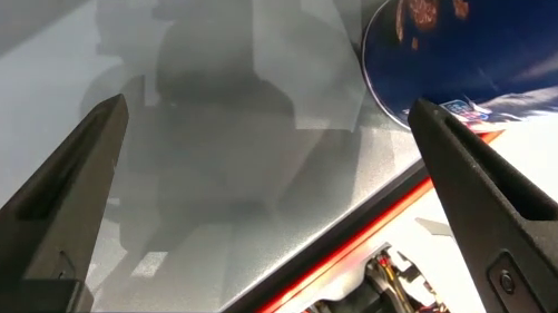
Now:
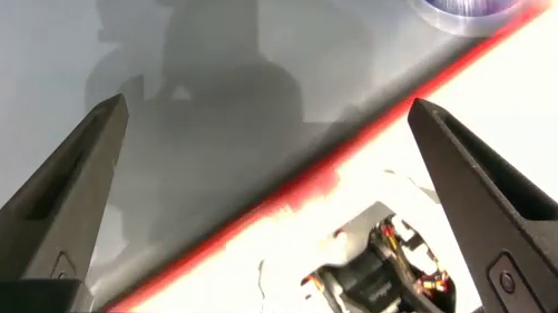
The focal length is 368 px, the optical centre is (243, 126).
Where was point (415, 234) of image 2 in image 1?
[412, 265]
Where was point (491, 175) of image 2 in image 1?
on the gripper
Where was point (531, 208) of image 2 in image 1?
on the gripper
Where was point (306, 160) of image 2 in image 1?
[294, 267]
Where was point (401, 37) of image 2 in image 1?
[389, 136]
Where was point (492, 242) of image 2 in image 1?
on the gripper
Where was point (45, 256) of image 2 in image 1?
on the gripper
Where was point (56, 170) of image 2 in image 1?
on the gripper
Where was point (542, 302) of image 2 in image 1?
on the gripper
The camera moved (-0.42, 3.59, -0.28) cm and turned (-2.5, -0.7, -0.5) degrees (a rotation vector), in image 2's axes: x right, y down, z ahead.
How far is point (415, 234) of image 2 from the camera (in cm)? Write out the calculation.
Match in image 1: (412, 265)
Lens distortion: small
Corrected for the turn = (412, 265) rotated by (2.5, 0.7, 0.5) degrees = (414, 249)
Parallax in y = 249 - 234 = 15 px
Pixels from centre = 249 - 126 = 123 px
Depth = (focal length * move down - pixels from centre * move ahead) / parallax = (368 * 3.59 - 123 * (-0.28)) / 15 = (1321.12 - (-34.44)) / 15 = 1355.56 / 15 = 90.4 cm
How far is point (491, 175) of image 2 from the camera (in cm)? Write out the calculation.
Match in image 1: it moves with the camera, so can't triangulate
Estimated depth: about 9.4 cm
